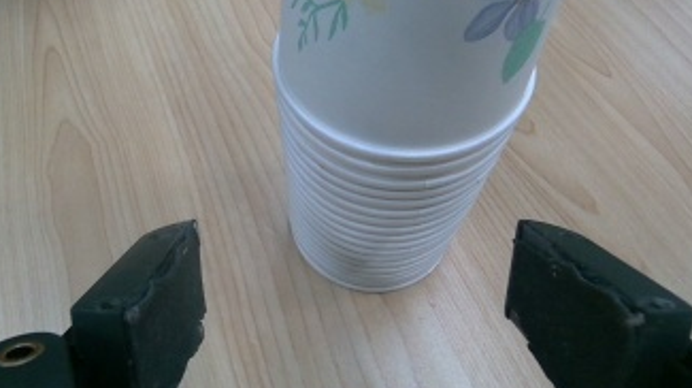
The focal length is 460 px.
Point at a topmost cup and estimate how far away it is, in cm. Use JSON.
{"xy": [412, 43], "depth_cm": 9.0}
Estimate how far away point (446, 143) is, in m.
0.112
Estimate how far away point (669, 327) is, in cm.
6.5
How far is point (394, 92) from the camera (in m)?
0.100
